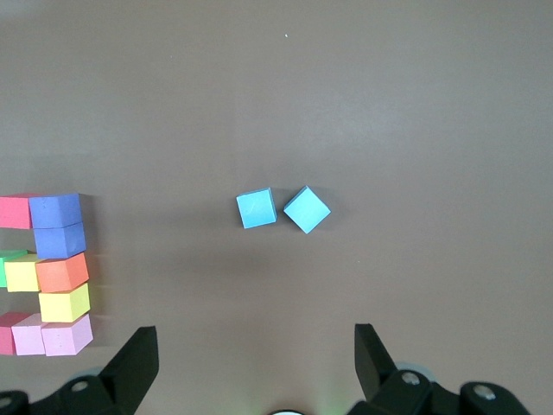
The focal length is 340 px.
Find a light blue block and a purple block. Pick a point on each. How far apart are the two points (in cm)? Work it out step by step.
Light blue block: at (306, 209), depth ~ 60.5 cm
Purple block: at (66, 339), depth ~ 66.1 cm
Gap across the image ~ 54.0 cm
Depth gap = 66.1 - 60.5 = 5.6 cm
Distance = sqrt(gap across the image**2 + depth gap**2) = sqrt(54.0**2 + 5.6**2) = 54.3 cm
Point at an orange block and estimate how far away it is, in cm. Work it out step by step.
Position in the image: (58, 274)
Opposite edges: (60, 259), (66, 291)
Size in pixels = sqrt((66 - 60)**2 + (291 - 259)**2) = 33 px
Actual size ~ 6.5 cm
Distance from the camera = focal length * actual size / size in pixels = 340 * 6.5 / 33 = 67.0 cm
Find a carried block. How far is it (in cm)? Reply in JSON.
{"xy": [60, 307], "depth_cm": 65.3}
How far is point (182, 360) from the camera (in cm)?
72.7
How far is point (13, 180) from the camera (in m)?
0.683
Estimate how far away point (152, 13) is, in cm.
61.4
